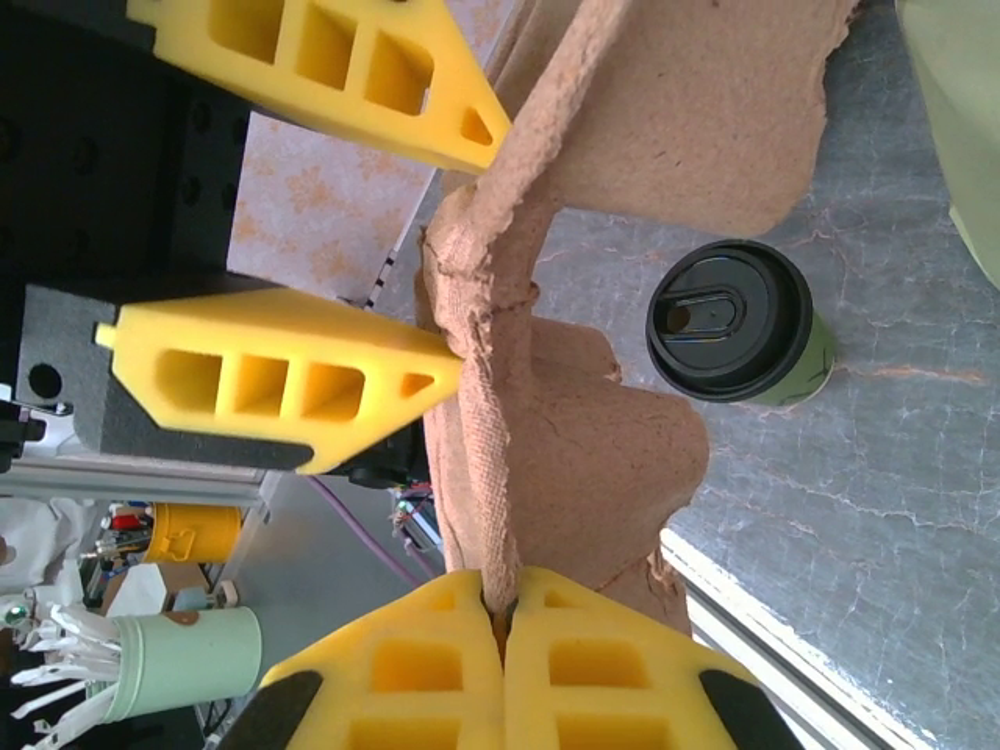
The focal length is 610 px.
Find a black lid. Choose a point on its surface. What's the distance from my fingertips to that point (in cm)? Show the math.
Where the fingertips would meet: pixel (508, 599), depth ≈ 9.3 cm
Black lid: pixel (730, 311), depth ≈ 31.5 cm
Forward = object depth − fingertip depth = 31.5 − 9.3 = 22.2 cm
Right of the fingertips ≈ 11.5 cm
Down from the fingertips ≈ -6.5 cm
Straight-line distance = √(forward² + right² + down²) = √(22.2² + 11.5² + (-6.5)²) = 25.8 cm
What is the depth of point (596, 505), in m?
0.104
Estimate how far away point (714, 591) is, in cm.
40.7
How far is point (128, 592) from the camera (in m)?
0.826
